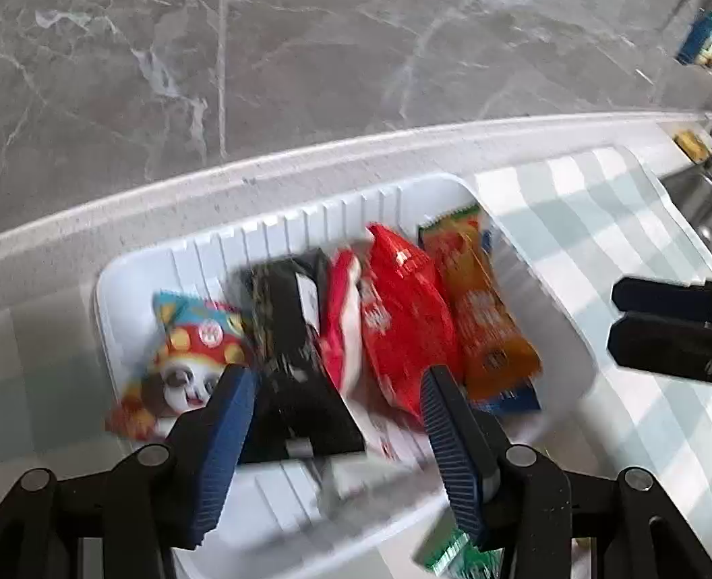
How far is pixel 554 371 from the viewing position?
0.312 meters

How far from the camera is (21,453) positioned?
0.213 m

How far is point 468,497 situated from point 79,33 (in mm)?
223

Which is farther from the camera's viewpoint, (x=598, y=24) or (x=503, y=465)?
(x=598, y=24)

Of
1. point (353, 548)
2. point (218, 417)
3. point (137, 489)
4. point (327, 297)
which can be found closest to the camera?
point (137, 489)

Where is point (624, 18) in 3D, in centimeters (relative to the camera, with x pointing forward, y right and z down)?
(32.5, 31.8, -30.6)

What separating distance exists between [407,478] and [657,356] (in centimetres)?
17.1

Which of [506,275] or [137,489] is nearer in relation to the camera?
[137,489]

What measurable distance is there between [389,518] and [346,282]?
0.504 feet

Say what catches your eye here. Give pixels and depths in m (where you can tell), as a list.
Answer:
- orange packet [491, 317]: 0.262 m
- red packet [403, 324]: 0.264 m
- panda-print packet [187, 357]
- white ribbed tray [282, 553]: 0.199 m
- green packet [460, 560]: 0.220 m
- black packet [295, 371]

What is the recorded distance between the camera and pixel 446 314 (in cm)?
26.2

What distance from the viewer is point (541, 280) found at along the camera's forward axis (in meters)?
0.337

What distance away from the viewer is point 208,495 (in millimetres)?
71

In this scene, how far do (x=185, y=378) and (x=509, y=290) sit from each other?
273 mm

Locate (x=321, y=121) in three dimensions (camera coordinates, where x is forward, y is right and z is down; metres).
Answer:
(0.284, -0.025, -0.122)

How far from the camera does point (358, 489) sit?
9.66 inches

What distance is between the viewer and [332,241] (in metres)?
0.341

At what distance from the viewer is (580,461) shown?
0.277m
